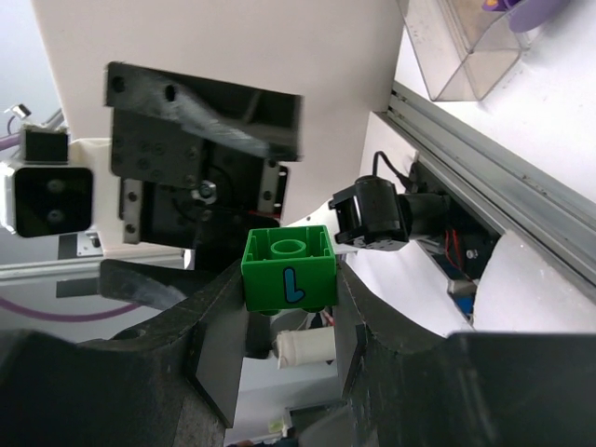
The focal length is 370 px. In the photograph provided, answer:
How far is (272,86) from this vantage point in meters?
0.64

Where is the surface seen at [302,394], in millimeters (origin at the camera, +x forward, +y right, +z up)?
(2829, -31, -1349)

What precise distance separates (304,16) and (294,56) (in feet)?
0.21

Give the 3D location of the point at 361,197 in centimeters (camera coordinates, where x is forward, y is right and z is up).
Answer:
(43.8, 6.6, 2.7)

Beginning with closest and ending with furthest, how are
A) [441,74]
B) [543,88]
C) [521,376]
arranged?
[521,376]
[543,88]
[441,74]

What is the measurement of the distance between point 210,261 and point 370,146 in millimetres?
557

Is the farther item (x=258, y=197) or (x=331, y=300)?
(x=258, y=197)

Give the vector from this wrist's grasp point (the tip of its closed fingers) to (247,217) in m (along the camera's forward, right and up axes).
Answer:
(0.067, -0.029, 0.021)

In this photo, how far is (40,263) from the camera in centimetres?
71.4

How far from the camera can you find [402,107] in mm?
629

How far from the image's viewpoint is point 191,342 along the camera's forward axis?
73mm

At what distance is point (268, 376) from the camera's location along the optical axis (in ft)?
9.09

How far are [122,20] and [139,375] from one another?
2.079 ft

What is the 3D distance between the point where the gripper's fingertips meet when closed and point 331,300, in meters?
0.03

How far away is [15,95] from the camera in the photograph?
1550 mm

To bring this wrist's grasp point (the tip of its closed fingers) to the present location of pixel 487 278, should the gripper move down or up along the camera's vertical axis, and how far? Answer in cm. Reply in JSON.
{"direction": "down", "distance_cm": 4.7}

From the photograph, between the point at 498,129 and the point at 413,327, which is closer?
the point at 413,327

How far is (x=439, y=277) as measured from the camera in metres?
0.53

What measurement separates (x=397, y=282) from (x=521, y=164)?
13.38 inches

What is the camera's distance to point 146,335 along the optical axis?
7.2 cm

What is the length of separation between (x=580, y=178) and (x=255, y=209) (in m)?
0.28

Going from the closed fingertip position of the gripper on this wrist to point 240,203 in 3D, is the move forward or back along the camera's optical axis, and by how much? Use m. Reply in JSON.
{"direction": "forward", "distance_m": 0.076}

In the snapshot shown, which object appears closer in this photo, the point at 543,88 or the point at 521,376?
the point at 521,376

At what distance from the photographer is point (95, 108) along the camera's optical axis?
598mm

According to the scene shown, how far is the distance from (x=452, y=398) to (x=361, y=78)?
68.9cm

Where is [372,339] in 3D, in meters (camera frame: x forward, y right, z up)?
(0.072, 0.013, -0.023)

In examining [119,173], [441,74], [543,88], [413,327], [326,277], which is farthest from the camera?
[441,74]
